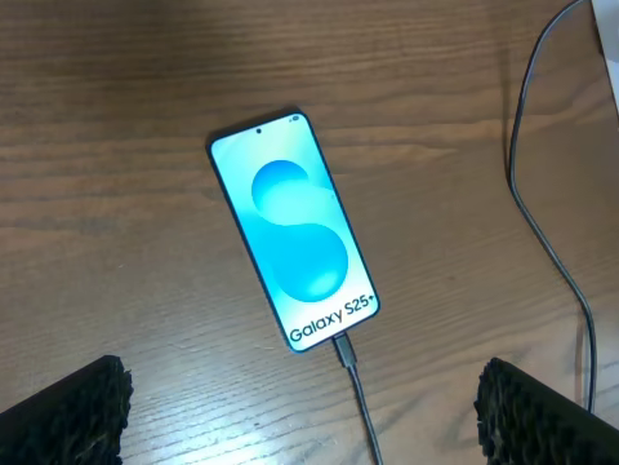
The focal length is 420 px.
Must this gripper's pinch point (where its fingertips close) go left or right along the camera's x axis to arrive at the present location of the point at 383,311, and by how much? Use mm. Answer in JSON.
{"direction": "right", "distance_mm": 58}

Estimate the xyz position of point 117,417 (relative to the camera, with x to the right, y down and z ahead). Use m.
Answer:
(-0.042, 0.041, 0.091)

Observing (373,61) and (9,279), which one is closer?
(9,279)

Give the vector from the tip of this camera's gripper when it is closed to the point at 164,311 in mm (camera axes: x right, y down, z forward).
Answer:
(-92, 17, 174)

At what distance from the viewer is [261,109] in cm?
29.6

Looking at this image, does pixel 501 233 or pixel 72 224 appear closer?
pixel 72 224

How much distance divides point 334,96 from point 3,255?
0.788 feet

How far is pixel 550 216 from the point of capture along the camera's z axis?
0.378 meters

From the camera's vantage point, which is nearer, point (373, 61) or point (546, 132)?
point (373, 61)

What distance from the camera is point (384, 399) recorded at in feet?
1.036

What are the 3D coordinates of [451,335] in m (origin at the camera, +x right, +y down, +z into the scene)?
(0.115, 0.083, 0.338)

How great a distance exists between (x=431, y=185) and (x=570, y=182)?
0.154 metres

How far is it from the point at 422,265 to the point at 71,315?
24.8 cm

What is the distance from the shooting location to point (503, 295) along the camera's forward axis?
1.171 ft

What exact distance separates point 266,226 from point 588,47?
1.211 ft

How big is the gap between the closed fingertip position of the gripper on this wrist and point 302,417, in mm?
222

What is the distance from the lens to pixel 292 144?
0.293 meters

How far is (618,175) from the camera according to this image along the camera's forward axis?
0.409m

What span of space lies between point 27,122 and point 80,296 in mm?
109

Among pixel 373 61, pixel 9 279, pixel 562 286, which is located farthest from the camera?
pixel 562 286

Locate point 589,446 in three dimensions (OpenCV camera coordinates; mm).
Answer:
(41, 31, 60)

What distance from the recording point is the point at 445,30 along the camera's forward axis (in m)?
0.351

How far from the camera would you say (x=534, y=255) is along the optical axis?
37.0cm

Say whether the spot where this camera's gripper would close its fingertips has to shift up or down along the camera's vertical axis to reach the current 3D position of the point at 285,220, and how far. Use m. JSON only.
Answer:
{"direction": "up", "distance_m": 0.042}

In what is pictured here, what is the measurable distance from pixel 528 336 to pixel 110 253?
0.340 meters

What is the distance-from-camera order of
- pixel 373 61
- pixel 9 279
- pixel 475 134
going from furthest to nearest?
pixel 475 134, pixel 373 61, pixel 9 279

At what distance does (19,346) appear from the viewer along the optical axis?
0.242m
